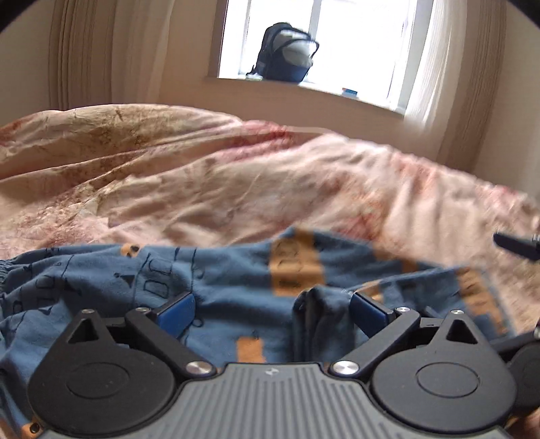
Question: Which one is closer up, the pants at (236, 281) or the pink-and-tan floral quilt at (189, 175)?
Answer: The pants sits closer.

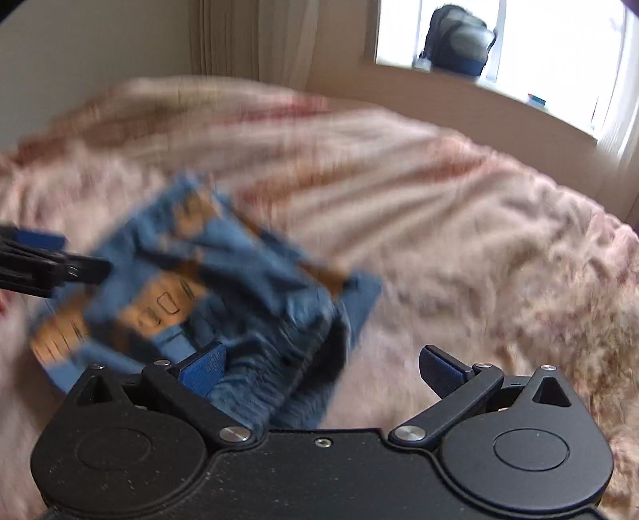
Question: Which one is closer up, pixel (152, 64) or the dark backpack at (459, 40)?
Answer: The dark backpack at (459, 40) sits closer.

